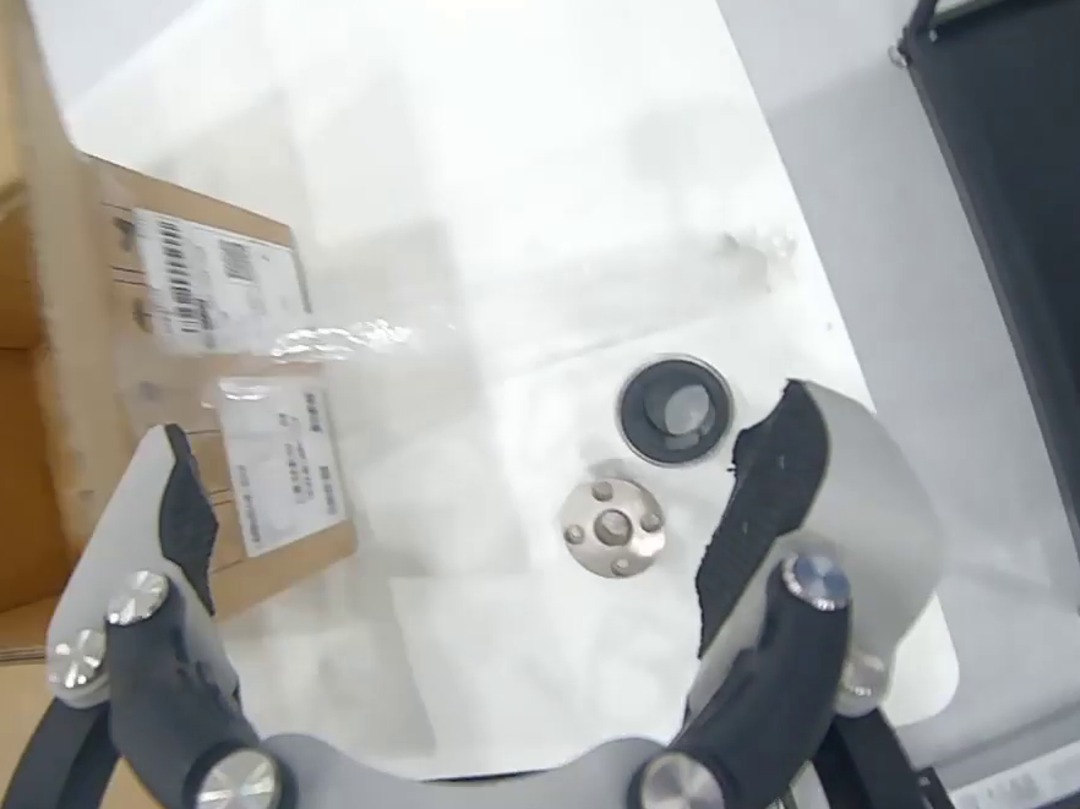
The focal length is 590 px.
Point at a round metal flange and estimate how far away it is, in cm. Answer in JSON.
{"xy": [610, 520], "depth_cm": 32.3}
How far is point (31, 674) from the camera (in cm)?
28.4
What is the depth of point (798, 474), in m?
0.083
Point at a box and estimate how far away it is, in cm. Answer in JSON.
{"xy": [11, 305], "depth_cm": 40.6}
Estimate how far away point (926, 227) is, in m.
0.757
